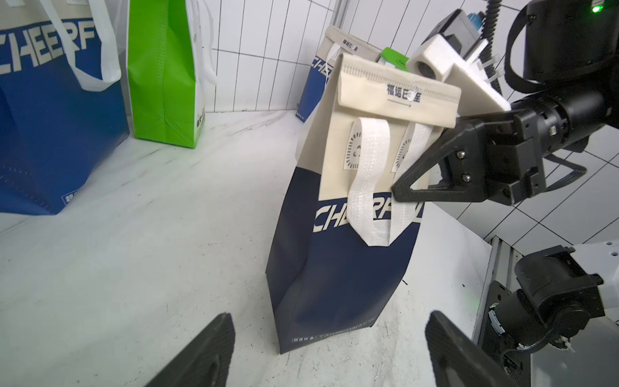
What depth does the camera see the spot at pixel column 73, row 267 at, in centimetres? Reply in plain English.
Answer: The spot at pixel column 73, row 267 appears at a camera distance of 25.6 cm.
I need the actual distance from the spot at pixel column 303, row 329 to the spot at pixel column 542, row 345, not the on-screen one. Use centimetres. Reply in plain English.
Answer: Between the spot at pixel column 303, row 329 and the spot at pixel column 542, row 345, the distance is 36.6 cm.
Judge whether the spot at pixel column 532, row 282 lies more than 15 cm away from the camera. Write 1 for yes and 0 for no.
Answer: 1
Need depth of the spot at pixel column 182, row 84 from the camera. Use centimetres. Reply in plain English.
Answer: The depth of the spot at pixel column 182, row 84 is 40.0 cm.
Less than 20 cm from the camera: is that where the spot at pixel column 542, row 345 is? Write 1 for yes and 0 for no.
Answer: 0
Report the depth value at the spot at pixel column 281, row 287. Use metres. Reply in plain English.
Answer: The spot at pixel column 281, row 287 lies at roughly 0.221 m from the camera.
